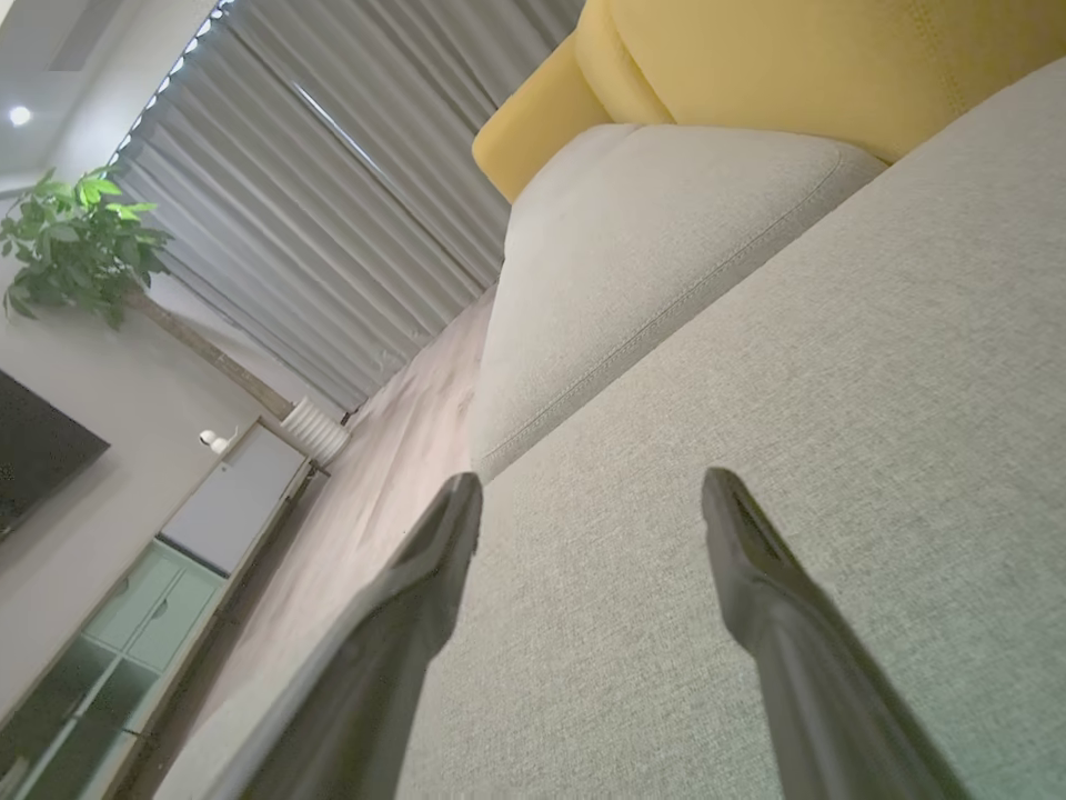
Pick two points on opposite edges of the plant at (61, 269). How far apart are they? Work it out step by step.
Actual span ≈ 75.5 cm
Edge pixels: (19, 312), (128, 203)
Span in pixels = sqrt((128 - 19)^2 + (312 - 203)^2) = 154 px
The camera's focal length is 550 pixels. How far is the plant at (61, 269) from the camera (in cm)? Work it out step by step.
Depth = focal length * actual span / span in pixels = 550 * 75.5 / 154 = 269.6 cm
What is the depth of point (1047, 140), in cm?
26.2
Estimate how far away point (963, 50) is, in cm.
41.3
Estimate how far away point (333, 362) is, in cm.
388.7
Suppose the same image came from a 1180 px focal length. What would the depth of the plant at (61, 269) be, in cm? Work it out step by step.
Depth = focal length * actual span / span in pixels = 1180 * 75.5 / 154 = 578.5 cm
